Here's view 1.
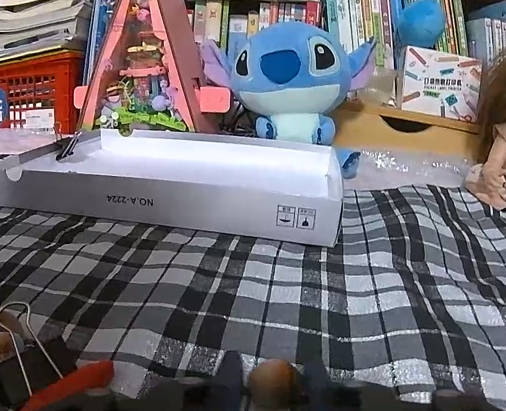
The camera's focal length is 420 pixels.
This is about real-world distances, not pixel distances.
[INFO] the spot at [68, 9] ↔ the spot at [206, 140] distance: 330 mm
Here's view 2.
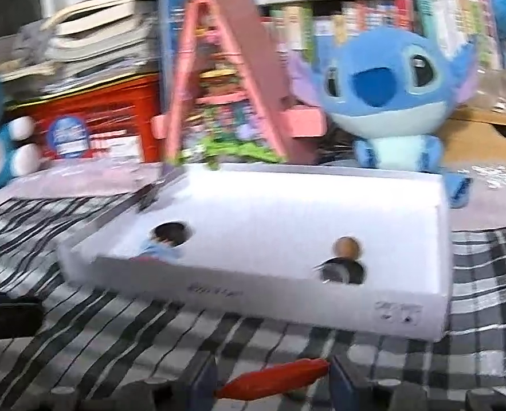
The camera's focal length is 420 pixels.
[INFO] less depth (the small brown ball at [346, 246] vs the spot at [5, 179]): the small brown ball at [346, 246]
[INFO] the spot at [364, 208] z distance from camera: 413 mm
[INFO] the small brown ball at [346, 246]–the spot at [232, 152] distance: 224 mm
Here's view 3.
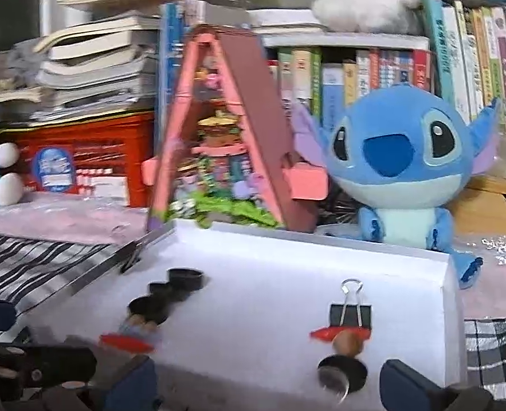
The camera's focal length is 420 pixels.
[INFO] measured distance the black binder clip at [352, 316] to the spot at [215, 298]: 119 mm
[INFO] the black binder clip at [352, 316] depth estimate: 321 mm
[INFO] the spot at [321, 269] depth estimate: 407 mm
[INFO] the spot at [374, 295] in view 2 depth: 239 mm
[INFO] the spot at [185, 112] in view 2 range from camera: 517 mm
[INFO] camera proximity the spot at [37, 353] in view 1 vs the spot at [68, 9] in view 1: the spot at [37, 353] in view 1
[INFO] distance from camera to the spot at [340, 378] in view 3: 259 mm
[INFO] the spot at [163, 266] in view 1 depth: 250 mm
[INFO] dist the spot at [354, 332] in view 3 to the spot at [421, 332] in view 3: 63 mm
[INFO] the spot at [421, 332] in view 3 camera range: 309 mm
